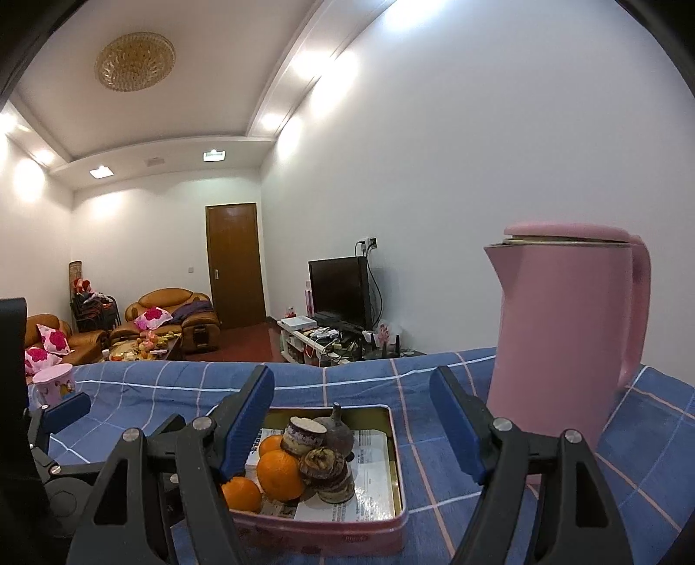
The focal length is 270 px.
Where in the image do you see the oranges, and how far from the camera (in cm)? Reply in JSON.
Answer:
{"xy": [280, 476], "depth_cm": 17.8}

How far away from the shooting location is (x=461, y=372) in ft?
1.01

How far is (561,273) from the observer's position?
139 millimetres

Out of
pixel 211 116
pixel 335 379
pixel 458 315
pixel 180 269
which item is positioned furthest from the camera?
pixel 180 269

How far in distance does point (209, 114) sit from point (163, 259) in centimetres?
233.6

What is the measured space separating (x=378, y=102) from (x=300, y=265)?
188.7cm

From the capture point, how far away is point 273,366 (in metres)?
0.35

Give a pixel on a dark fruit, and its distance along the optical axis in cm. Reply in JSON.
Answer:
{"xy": [326, 470], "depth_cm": 16.6}

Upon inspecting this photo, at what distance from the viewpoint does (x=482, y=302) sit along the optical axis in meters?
1.06

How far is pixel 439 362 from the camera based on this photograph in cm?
32.6

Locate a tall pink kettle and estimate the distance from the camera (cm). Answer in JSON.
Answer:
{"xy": [565, 339], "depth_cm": 14.2}

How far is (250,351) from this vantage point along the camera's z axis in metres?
3.04

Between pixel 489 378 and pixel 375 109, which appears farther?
pixel 375 109

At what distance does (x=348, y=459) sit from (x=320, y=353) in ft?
4.72

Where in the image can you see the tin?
(326, 533)

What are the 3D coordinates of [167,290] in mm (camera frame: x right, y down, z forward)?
(-2719, -133, 3303)

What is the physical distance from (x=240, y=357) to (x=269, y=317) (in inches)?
67.77

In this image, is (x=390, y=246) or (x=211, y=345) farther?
(x=211, y=345)

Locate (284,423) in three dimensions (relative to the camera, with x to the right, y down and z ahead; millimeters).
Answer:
(-76, 143, 278)

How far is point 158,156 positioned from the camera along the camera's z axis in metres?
2.71

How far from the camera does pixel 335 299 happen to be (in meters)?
1.90
